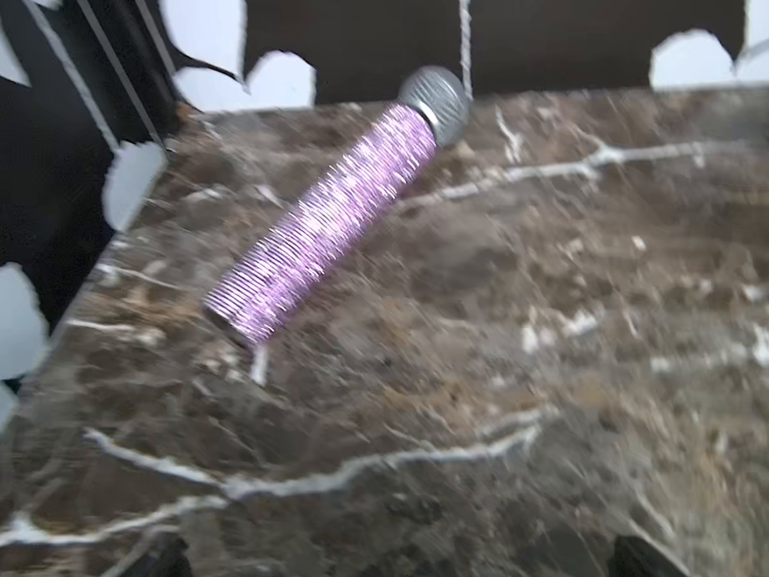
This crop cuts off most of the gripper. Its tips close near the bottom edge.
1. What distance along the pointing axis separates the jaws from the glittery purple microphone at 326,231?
The glittery purple microphone at 326,231: 17.8 centimeters.
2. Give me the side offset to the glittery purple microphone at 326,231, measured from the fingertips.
3.7 centimeters left.
